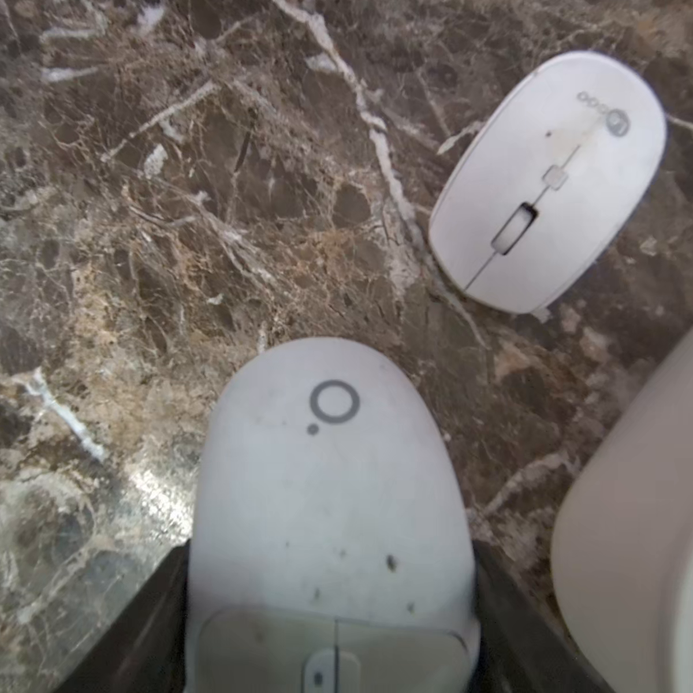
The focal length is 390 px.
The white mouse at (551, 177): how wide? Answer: Roughly 5.9 centimetres
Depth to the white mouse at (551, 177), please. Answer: Roughly 13.4 centimetres
